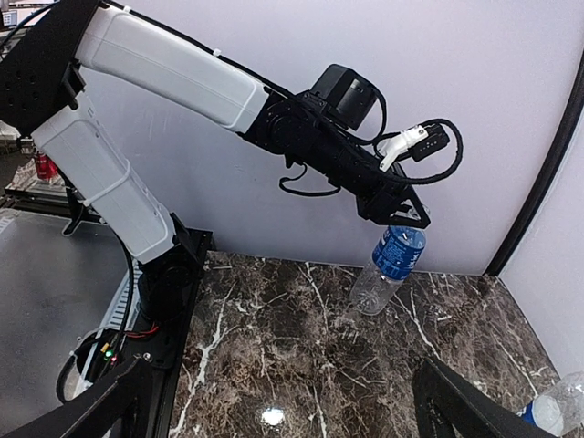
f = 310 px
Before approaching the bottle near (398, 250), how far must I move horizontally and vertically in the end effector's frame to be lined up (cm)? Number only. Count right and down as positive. (15.3, 12.3)
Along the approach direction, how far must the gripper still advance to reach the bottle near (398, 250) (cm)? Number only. 28.2
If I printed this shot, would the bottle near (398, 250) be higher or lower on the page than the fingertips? higher
